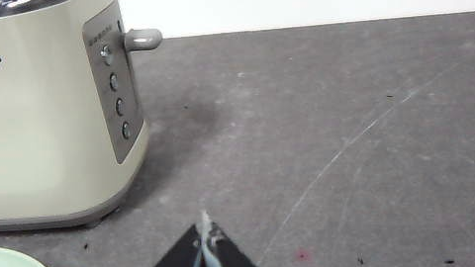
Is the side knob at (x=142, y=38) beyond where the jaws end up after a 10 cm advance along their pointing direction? Yes
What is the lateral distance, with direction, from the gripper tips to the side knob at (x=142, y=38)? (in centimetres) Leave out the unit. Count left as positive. 4.9
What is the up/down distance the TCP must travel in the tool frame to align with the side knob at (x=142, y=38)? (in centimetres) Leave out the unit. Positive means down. -2.6
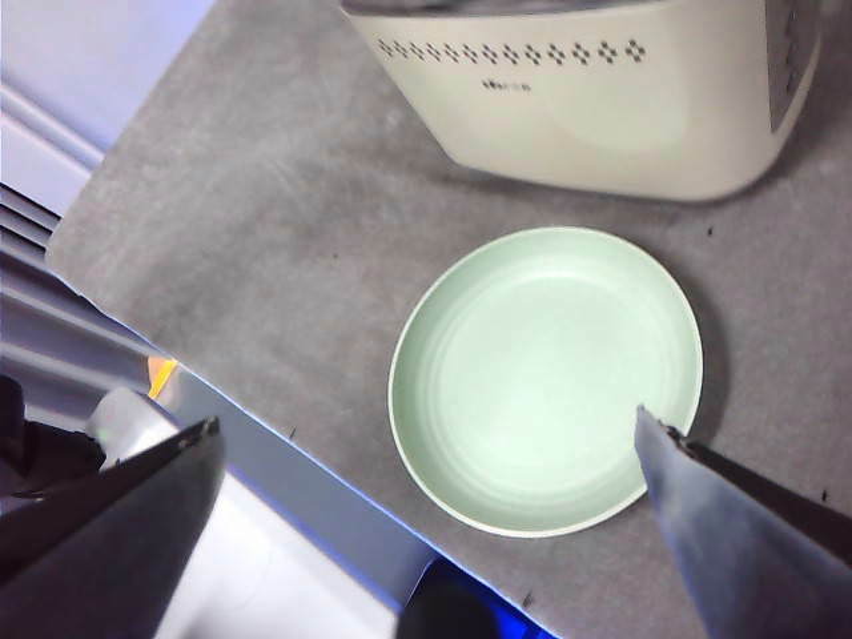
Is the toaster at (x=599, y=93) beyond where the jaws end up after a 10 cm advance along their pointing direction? Yes
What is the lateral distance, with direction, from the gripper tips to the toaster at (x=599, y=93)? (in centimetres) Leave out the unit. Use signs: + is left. -8.5
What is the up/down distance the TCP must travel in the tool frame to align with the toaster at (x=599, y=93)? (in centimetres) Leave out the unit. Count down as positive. -6.8
